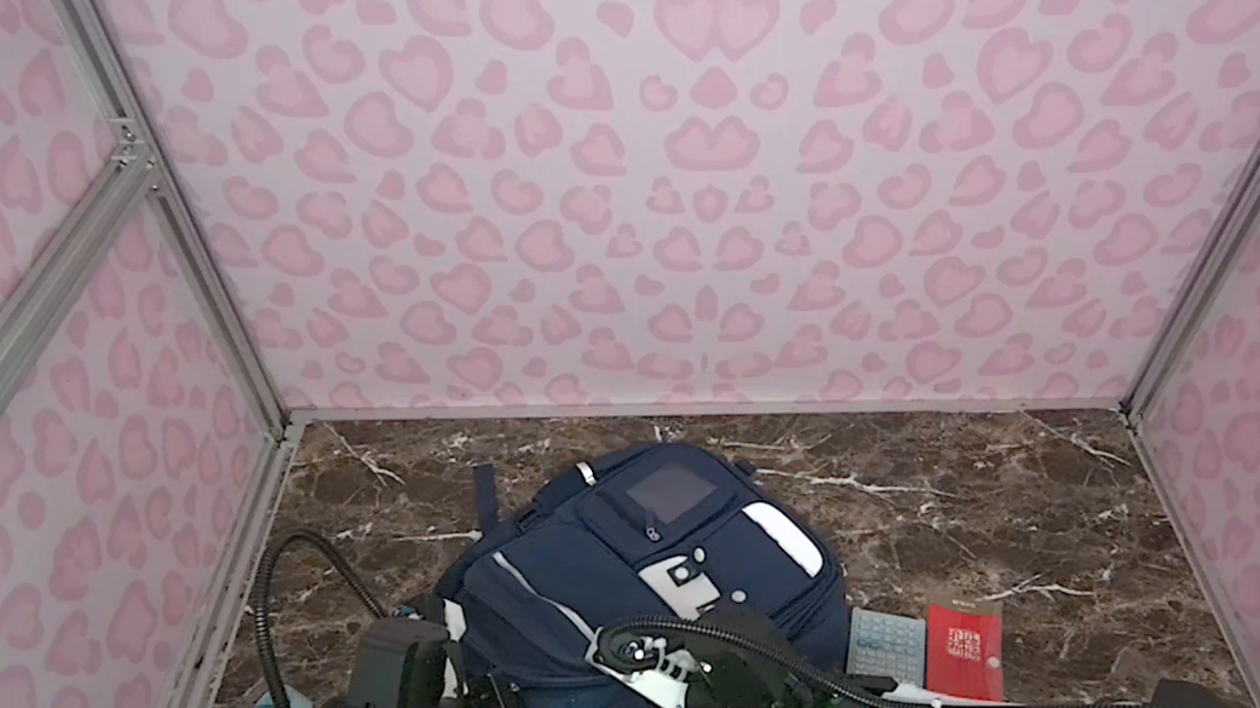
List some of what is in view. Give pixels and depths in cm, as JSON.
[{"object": "diagonal aluminium frame bar", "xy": [124, 167], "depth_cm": 91.6}, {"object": "aluminium corner frame post", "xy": [79, 6], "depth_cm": 83.3}]
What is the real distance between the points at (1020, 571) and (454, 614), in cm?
66.3
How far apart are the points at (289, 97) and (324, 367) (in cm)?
37.6
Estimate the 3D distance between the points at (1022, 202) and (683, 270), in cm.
39.7
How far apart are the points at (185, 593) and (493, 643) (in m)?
0.447
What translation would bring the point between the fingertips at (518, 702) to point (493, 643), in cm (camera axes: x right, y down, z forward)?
-3.4, -4.4, 5.8
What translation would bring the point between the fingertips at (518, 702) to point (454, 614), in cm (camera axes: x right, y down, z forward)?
-4.8, -8.6, -4.3
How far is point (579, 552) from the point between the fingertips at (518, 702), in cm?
22.8
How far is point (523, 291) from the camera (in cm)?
111.9
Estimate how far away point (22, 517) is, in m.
0.806
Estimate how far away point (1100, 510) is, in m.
1.120
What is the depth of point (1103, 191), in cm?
102.4
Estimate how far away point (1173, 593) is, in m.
1.043
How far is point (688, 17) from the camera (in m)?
0.888
